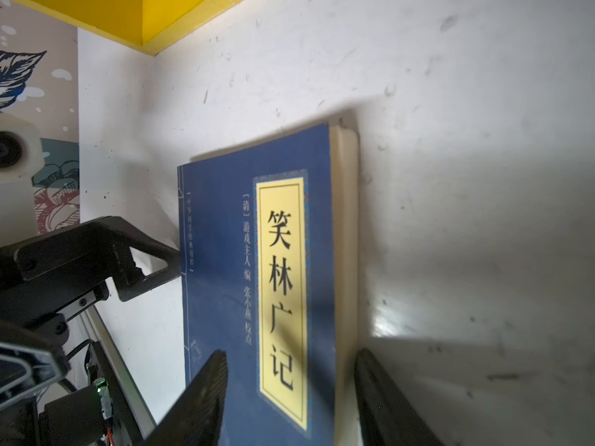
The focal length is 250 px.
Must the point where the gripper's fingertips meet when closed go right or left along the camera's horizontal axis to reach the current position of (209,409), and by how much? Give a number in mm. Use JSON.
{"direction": "left", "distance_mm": 23}

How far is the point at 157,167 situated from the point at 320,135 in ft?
0.597

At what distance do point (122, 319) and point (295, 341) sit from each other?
0.314 meters

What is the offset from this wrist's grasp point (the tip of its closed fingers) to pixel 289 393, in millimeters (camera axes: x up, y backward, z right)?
(-15, -6, 0)

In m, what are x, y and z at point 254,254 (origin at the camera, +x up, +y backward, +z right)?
(-0.013, -0.113, -0.019)

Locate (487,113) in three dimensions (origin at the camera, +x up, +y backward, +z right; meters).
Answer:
(0.028, -0.068, 0.051)

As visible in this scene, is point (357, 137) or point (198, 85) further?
point (198, 85)

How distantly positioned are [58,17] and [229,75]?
139 mm

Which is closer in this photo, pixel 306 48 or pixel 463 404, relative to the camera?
pixel 463 404

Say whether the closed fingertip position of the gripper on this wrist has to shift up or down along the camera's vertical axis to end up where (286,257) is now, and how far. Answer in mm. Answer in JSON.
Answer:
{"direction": "up", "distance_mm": 36}

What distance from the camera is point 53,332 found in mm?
165

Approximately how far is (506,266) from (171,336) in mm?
233

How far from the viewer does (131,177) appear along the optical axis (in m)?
0.263

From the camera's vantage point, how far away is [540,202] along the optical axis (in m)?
0.064

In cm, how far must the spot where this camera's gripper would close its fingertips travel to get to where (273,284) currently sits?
2.8

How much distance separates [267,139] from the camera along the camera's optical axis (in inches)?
4.84

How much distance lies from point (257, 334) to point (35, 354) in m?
0.091

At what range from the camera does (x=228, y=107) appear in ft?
0.461

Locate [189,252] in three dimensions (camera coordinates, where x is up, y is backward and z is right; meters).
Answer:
(-0.017, -0.157, -0.068)

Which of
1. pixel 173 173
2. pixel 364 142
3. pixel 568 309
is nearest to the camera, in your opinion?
pixel 568 309

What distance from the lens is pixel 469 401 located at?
0.253 ft

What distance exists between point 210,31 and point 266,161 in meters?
0.104

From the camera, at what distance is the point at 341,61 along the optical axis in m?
0.094

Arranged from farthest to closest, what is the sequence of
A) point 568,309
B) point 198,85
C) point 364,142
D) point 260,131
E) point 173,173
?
point 173,173, point 198,85, point 260,131, point 364,142, point 568,309

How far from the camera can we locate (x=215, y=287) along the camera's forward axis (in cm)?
13.9

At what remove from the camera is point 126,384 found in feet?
0.998

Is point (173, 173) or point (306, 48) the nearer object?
point (306, 48)
